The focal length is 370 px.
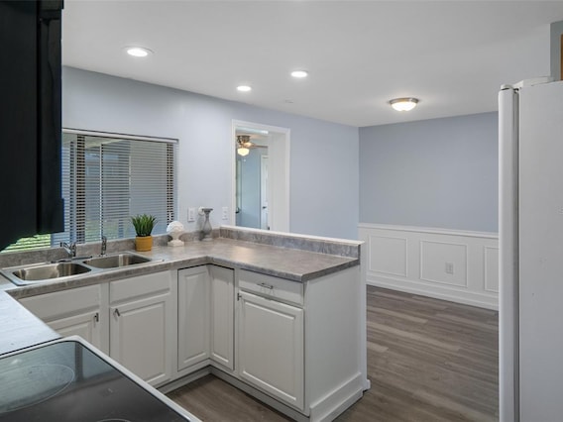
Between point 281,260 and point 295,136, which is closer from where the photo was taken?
point 281,260

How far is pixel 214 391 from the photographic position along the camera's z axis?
8.10 ft

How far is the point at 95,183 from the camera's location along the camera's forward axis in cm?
274

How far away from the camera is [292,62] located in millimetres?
2534

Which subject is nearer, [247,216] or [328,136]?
[328,136]

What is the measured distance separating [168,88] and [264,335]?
2160mm

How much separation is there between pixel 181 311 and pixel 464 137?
12.4ft

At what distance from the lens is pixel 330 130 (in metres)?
4.83

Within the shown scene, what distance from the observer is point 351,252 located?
2.46 meters

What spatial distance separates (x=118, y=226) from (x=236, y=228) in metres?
0.99

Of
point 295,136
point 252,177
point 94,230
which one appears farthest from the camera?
point 252,177

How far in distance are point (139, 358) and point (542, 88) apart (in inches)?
96.5

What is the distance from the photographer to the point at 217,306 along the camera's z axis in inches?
101

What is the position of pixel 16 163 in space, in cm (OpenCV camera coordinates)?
(-26, -5, 36)

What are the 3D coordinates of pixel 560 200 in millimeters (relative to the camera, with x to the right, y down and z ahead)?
(1013, -38, 1365)

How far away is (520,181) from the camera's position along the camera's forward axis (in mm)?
1451

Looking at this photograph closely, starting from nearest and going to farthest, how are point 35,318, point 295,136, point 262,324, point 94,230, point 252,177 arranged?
point 35,318
point 262,324
point 94,230
point 295,136
point 252,177

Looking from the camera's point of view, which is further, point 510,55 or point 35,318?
point 510,55

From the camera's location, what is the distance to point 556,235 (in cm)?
137

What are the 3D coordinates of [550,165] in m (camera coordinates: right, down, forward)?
(0.99, -0.17, 1.38)

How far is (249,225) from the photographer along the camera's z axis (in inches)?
271

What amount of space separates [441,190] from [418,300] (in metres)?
1.38

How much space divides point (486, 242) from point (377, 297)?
1401 millimetres
